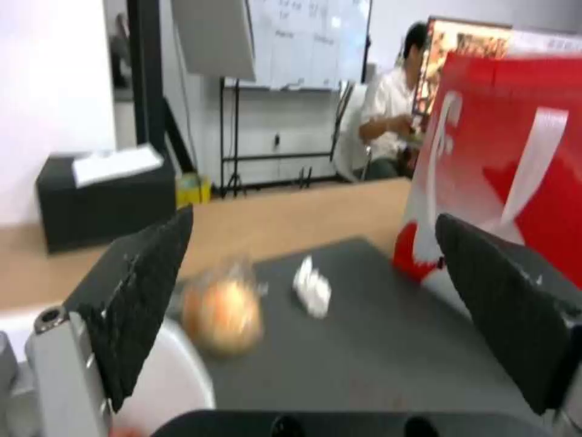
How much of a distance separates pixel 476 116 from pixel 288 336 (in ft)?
0.981

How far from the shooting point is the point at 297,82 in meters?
2.998

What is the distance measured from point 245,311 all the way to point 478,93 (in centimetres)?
32.3

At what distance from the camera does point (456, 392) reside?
0.334 meters

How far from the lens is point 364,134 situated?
2.026m

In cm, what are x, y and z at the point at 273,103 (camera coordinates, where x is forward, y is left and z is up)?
(313.0, 17.7, 93.4)

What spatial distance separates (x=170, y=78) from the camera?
100.19 inches

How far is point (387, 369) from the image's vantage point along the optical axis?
35.7 cm

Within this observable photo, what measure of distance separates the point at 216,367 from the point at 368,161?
6.098 ft

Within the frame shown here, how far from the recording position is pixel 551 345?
69 mm

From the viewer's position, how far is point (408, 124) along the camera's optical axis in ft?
5.623

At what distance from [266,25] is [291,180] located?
127.4 cm

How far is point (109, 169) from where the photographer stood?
0.487 metres

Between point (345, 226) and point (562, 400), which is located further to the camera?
point (345, 226)

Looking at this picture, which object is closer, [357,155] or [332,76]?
[357,155]

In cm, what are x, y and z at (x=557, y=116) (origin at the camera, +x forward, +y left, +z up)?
(25.9, -23.7, 7.0)

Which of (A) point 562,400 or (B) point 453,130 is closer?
(A) point 562,400

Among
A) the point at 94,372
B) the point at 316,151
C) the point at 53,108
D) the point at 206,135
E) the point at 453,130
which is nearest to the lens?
the point at 94,372

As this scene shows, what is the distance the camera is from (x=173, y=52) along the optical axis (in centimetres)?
250.4

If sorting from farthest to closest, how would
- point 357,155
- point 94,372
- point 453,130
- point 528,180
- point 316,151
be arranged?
point 316,151 > point 357,155 > point 453,130 > point 528,180 > point 94,372

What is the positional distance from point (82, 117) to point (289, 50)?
8.464 ft

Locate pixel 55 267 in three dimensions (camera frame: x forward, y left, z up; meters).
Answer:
(0.479, 0.386, -0.057)

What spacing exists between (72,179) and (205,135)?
250.5cm
